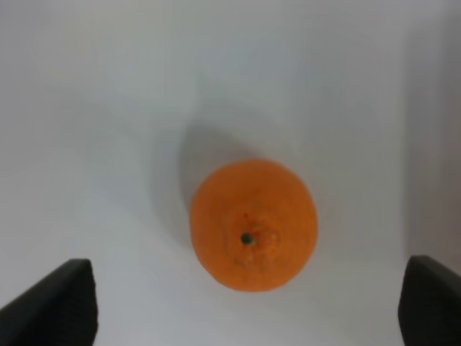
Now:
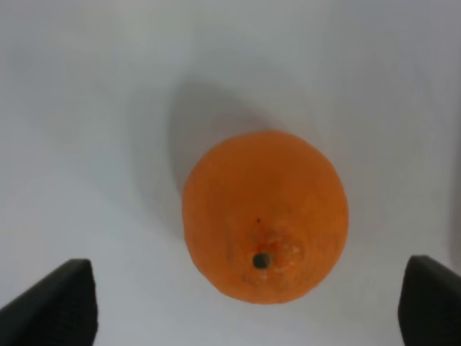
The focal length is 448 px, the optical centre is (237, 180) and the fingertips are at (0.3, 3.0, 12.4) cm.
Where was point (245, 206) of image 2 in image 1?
[237, 207]
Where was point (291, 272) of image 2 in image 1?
[271, 255]
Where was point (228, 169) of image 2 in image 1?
[224, 183]
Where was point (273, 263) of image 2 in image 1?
[256, 246]
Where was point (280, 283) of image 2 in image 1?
[263, 263]
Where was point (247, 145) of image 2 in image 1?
[238, 167]
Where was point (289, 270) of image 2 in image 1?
[269, 253]
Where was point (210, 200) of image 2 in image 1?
[211, 206]
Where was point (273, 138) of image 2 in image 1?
[257, 162]
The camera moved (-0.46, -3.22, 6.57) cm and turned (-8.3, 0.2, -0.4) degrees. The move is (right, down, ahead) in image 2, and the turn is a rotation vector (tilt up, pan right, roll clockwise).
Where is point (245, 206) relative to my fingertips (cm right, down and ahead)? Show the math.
Match in image 1: (237, 207)
Lens distortion: small
Corrected for the turn = (237, 207) rotated by (8.3, -0.2, 0.4) degrees = (235, 142)
Parallax in y = 142 - 206 = -64 px
Pixels from centre = 142 - 180 = -38 px
Depth = (focal length × move down - pixels from centre × move ahead) / parallax = (448 × (-3.22) - (-38) × 6.57) / (-64) = (-1442.56 - (-249.66)) / (-64) = -1192.9 / (-64) = 18.6 cm
Right of the camera = (x - centre x) × depth / focal length = (245 - 237) × 18.6 / 448 = 0.3 cm
Down from the camera = (y - centre y) × depth / focal length = (206 - 180) × 18.6 / 448 = 1.1 cm
Offset = (right, down, depth) - fingertips = (0.3, 1.1, 18.6) - (0.3, 3.0, 12.4) = (0.0, -1.9, 6.2) cm
Between the fingers? no
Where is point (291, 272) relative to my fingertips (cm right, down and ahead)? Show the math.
Match in image 1: (271, 255)
Lens distortion: small
Corrected for the turn = (271, 255) rotated by (8.3, -0.2, 0.4) degrees = (269, 190)
Parallax in y = 190 - 272 = -82 px
Pixels from centre = 190 - 180 = 10 px
Depth = (focal length × move down - pixels from centre × move ahead) / parallax = (448 × (-3.22) - 10 × 6.57) / (-82) = (-1442.56 - 65.7) / (-82) = -1508.26 / (-82) = 18.4 cm
Right of the camera = (x - centre x) × depth / focal length = (291 - 237) × 18.4 / 448 = 2.2 cm
Down from the camera = (y - centre y) × depth / focal length = (272 - 180) × 18.4 / 448 = 3.8 cm
Offset = (right, down, depth) - fingertips = (2.2, 3.8, 18.4) - (0.3, 3.0, 12.4) = (1.9, 0.8, 6.0) cm
Between the fingers? no
